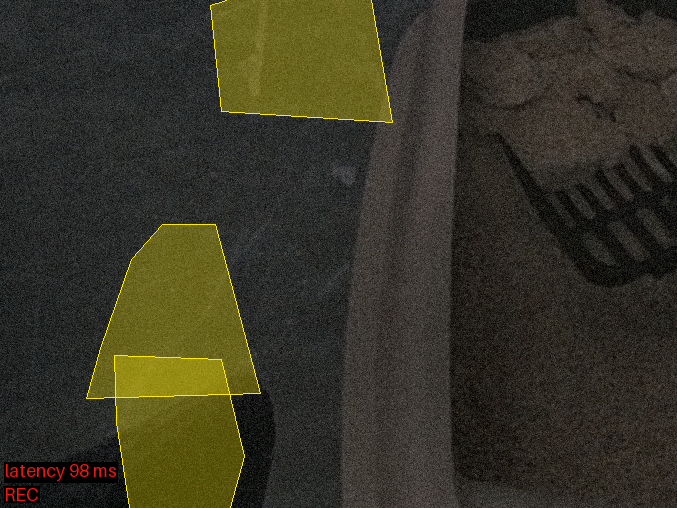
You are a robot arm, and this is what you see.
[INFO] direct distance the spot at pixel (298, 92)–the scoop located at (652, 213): 20 centimetres
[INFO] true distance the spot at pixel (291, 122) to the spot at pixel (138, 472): 40 centimetres
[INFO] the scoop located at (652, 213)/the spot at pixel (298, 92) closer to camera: The scoop located at (652, 213)
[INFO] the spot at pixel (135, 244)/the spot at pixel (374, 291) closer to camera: The spot at pixel (374, 291)
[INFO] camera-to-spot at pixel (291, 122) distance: 49 centimetres
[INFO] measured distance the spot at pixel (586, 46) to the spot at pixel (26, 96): 28 centimetres
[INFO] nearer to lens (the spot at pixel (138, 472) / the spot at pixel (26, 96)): The spot at pixel (138, 472)
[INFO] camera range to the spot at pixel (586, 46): 46 centimetres
